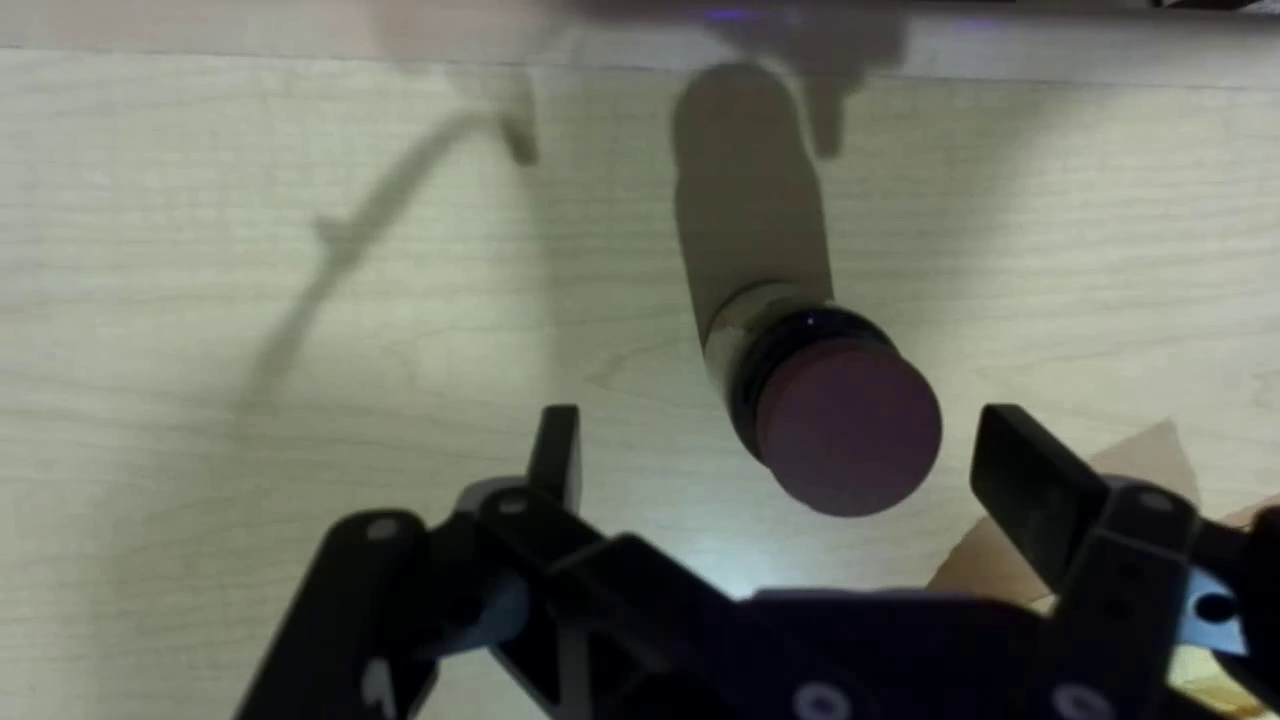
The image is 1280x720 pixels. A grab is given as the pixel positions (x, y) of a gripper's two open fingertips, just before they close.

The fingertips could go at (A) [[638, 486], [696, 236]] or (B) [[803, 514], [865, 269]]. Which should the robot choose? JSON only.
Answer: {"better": "B", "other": "misses"}

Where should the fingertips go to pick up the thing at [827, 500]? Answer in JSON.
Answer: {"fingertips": [[717, 485], [909, 298]]}

